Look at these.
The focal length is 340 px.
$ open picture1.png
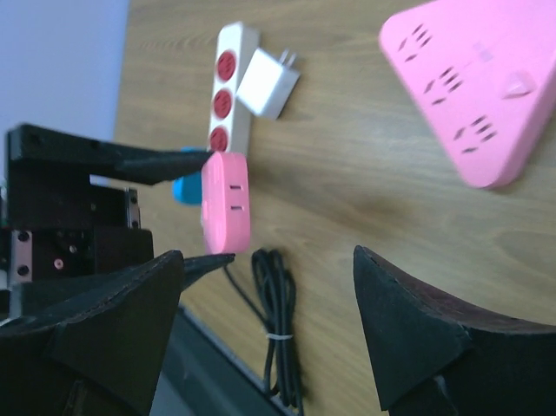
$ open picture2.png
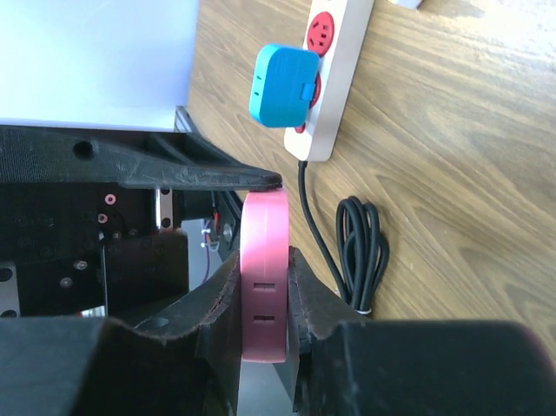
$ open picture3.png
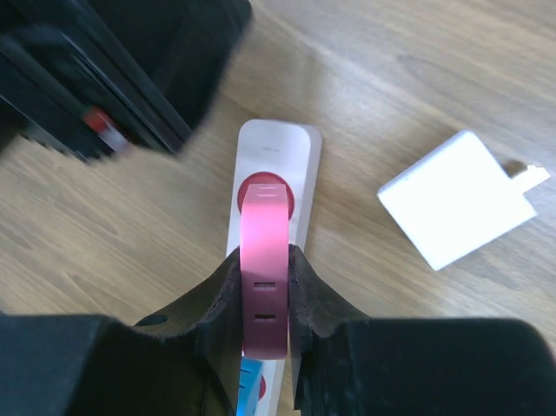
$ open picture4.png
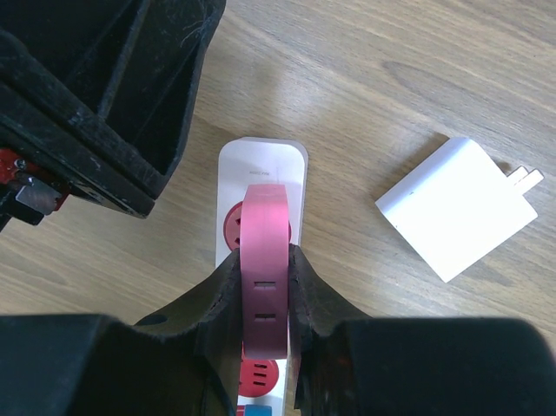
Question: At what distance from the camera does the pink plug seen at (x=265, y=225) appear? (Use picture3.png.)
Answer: 4.7 inches

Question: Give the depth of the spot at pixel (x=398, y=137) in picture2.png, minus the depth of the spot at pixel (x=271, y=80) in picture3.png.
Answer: 1.8 inches

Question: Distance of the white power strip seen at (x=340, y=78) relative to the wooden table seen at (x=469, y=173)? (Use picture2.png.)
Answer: 5.3 inches

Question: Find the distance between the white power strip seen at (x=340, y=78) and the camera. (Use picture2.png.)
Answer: 11.6 inches

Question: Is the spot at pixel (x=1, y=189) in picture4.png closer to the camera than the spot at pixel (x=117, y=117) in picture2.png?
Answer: Yes

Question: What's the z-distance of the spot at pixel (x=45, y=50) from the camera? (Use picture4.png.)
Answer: 2.6 inches

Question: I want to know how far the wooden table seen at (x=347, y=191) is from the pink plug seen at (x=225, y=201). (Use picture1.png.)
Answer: 6.3 inches

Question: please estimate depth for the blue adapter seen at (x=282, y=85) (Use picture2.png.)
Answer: 11.0 inches

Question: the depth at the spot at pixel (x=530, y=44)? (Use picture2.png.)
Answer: 7.3 inches

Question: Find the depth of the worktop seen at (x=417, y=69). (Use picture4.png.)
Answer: 7.3 inches

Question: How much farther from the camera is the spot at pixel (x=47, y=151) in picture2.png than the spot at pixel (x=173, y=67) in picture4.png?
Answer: 1.5 inches

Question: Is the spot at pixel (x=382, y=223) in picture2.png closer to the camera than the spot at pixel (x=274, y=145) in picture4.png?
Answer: No

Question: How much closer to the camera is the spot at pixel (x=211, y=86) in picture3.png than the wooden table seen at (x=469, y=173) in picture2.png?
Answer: 3.3 inches

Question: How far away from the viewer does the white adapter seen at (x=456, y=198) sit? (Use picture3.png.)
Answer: 6.8 inches

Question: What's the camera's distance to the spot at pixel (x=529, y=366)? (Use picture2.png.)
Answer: 1.3 inches

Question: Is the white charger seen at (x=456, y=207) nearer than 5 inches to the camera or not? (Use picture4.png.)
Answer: No

